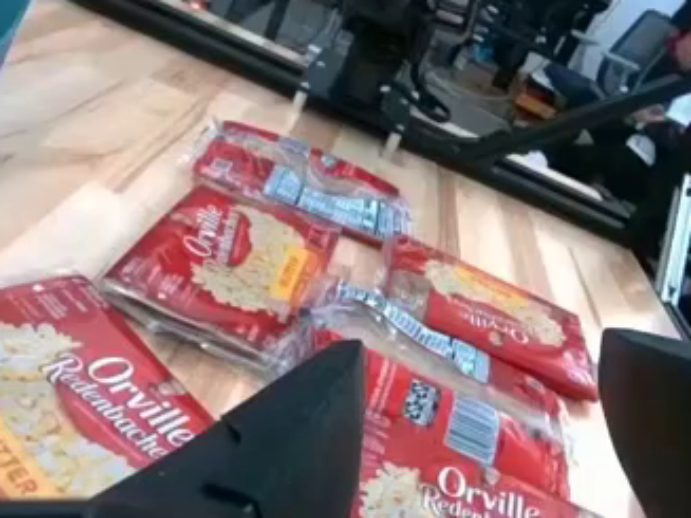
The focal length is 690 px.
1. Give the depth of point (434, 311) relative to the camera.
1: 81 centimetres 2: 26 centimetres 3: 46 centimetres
3
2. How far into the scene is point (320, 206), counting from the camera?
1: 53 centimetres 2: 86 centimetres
1
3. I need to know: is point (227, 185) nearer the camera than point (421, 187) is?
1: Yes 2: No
1
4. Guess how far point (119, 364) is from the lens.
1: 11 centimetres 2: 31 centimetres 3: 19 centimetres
2
